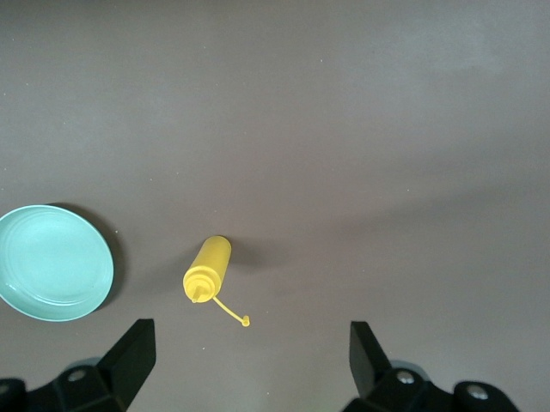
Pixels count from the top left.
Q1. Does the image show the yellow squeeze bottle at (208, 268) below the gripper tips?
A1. no

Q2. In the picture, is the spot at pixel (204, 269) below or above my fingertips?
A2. above

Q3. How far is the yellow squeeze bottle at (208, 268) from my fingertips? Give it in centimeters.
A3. 27 centimetres

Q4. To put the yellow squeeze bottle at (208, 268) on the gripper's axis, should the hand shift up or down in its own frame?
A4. down

